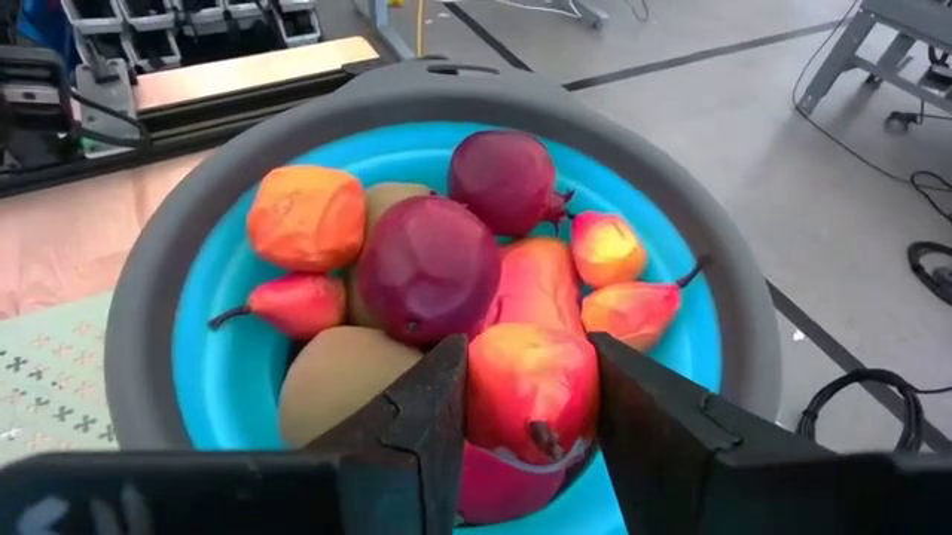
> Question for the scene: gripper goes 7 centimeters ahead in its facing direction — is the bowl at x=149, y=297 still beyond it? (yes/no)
No
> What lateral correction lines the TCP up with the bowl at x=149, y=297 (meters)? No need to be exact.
About 0.11 meters to the left.
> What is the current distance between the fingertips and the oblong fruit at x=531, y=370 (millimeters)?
That's about 21 millimeters.
